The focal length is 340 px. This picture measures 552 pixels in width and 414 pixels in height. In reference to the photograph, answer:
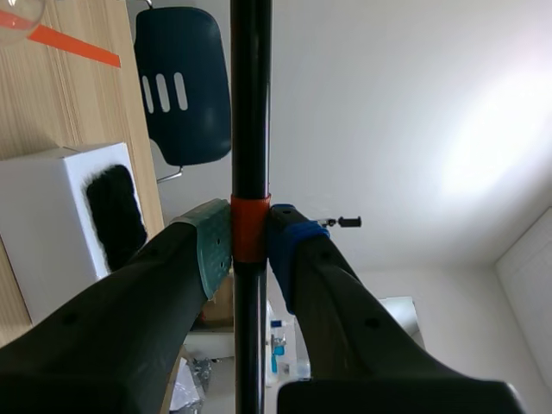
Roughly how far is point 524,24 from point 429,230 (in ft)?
4.28

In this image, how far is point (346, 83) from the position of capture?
1.35 metres

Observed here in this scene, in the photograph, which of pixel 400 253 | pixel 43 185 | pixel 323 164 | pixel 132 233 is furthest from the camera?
pixel 400 253

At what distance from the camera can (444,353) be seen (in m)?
2.29

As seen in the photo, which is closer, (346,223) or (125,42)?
(125,42)

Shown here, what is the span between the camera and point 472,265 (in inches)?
100.63

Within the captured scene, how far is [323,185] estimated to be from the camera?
1832 millimetres

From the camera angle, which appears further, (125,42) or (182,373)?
(182,373)

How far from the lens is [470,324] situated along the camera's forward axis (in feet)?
7.76

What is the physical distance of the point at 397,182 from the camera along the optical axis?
71.09 inches

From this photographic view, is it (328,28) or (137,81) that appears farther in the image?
(328,28)

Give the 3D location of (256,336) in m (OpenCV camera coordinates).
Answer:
(-0.009, 0.050, 0.128)

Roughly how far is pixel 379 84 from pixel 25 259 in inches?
52.45

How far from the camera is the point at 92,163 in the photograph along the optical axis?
304 millimetres

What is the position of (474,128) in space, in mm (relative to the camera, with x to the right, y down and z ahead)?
(871, -343, 1508)

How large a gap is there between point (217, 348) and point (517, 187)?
6.989 ft

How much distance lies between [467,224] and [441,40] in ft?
4.28

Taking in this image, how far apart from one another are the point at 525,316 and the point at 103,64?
9.017 ft

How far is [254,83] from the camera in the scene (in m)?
0.11

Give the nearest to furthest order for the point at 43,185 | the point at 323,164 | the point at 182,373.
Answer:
the point at 43,185
the point at 323,164
the point at 182,373

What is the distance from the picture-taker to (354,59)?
1.26 meters

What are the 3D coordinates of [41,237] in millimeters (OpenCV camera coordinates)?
(-207, 28, 287)

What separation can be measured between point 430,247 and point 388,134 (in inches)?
45.27
